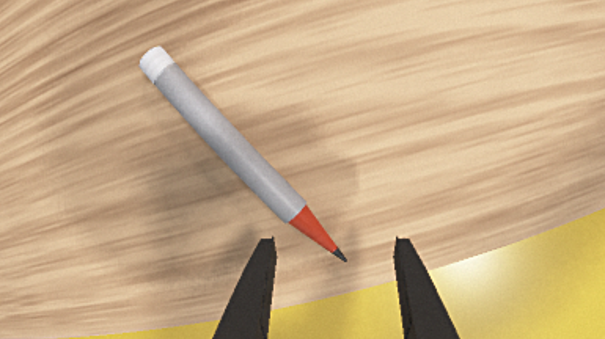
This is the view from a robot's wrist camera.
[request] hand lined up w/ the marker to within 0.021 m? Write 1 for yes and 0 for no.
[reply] 0
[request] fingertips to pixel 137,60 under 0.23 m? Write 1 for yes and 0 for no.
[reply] 1
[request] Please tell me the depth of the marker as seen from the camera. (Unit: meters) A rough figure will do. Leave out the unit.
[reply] 0.16
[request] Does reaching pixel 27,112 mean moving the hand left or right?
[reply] left
